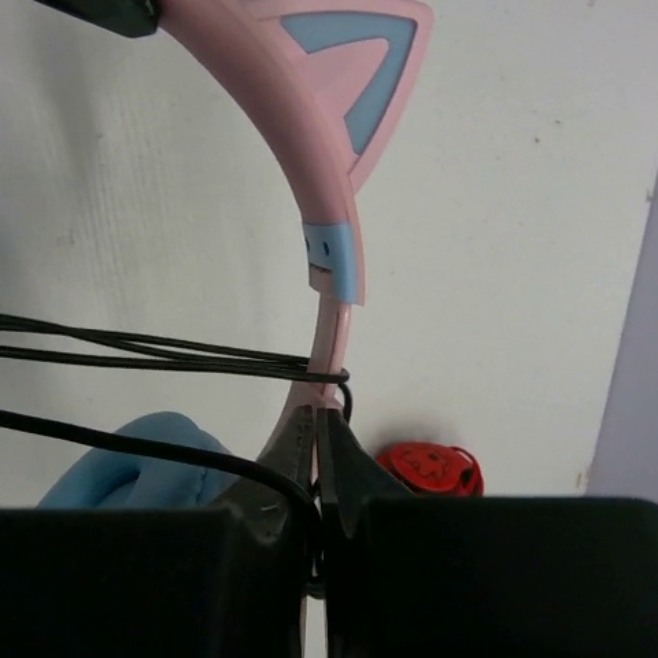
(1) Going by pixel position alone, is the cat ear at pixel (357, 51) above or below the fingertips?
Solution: above
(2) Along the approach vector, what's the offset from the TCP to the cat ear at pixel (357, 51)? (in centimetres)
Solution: approximately 6.0 centimetres
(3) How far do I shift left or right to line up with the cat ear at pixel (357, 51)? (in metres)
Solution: right: 0.013 metres
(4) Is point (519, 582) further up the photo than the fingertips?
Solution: no
